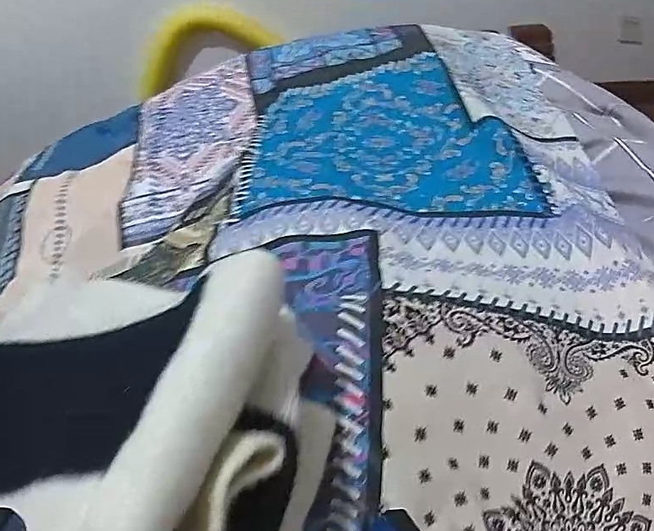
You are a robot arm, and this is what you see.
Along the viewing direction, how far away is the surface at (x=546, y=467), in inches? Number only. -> 9.5
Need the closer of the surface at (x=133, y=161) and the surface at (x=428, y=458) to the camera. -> surface at (x=428, y=458)
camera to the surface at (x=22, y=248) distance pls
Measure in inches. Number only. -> 23.4
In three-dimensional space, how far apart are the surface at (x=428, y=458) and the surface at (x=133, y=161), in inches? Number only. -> 21.2
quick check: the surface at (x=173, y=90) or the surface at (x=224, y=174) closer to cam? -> surface at (x=224, y=174)
